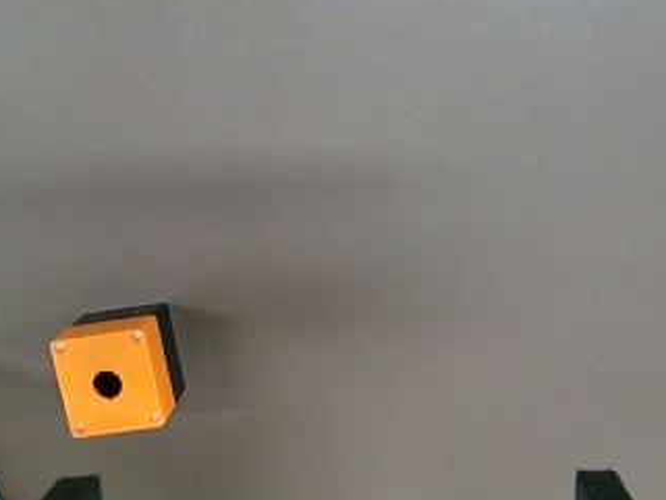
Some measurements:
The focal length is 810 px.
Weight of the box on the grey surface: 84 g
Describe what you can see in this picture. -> A small orange and black box with a round hole in its face sits on a plain grey surface, toward the lower left. Soft shadows fall across the surface, and two dark gripper tips show at the bottom edge.
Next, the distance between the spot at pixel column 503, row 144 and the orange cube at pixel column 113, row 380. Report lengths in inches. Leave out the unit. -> 13.6
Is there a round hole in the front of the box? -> Yes, there is.
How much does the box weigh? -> The box weighs 84 g.
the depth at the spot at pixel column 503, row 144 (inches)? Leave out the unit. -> 23.8
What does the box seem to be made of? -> Hard plastic
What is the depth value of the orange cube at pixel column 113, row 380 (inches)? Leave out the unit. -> 24.5
